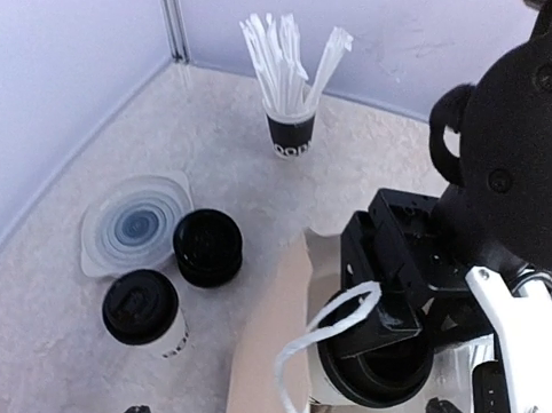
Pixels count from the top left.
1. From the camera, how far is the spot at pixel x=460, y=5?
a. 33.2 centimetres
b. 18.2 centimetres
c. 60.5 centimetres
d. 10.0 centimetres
c
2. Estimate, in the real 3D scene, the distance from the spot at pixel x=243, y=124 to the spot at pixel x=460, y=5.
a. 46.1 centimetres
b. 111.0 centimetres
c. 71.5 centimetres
a
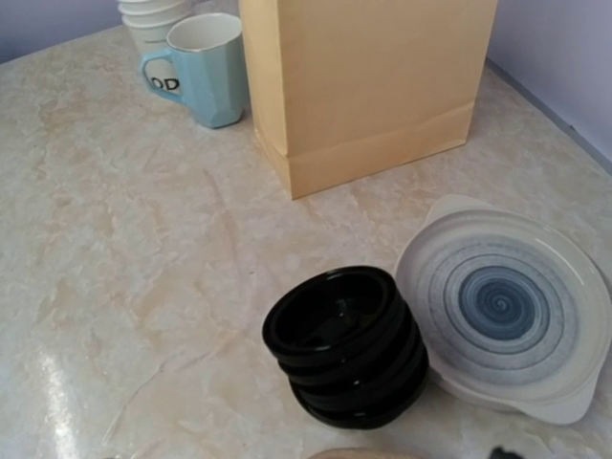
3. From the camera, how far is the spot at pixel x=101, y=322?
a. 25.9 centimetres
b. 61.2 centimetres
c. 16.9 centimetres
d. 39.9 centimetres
d
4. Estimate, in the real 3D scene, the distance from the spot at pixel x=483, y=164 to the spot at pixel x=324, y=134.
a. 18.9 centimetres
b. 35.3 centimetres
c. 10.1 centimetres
a
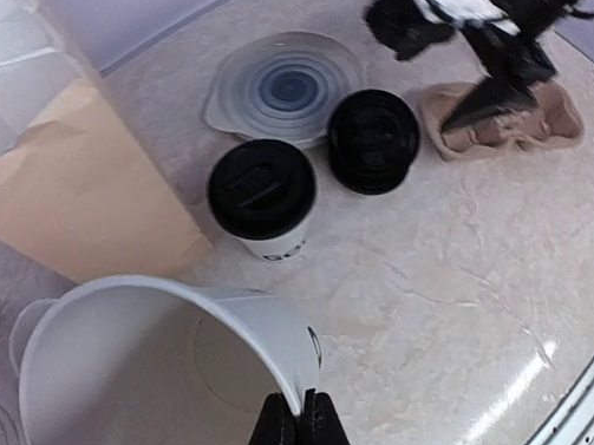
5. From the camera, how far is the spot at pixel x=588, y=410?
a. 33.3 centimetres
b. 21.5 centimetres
a
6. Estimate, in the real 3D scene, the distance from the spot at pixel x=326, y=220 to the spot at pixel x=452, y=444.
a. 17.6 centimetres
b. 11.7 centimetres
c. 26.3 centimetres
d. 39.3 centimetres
c
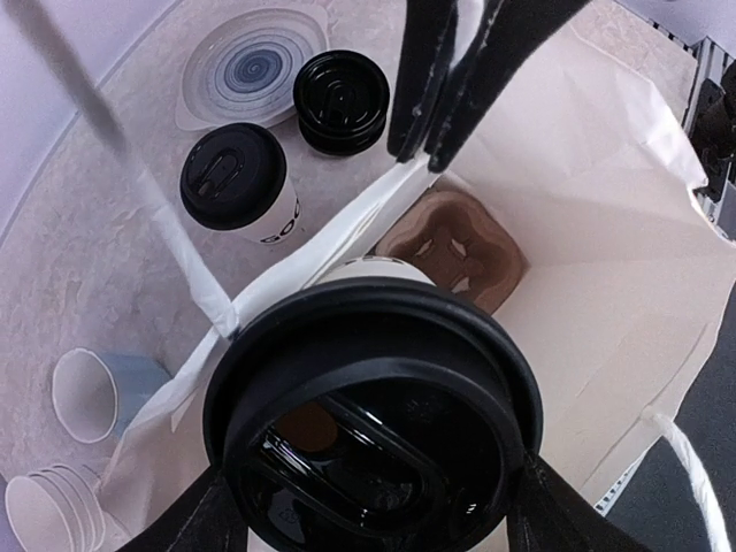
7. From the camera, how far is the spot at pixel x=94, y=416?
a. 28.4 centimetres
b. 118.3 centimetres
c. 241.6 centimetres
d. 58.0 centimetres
a
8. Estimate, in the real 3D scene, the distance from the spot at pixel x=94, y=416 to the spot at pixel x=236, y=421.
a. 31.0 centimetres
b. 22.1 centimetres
a
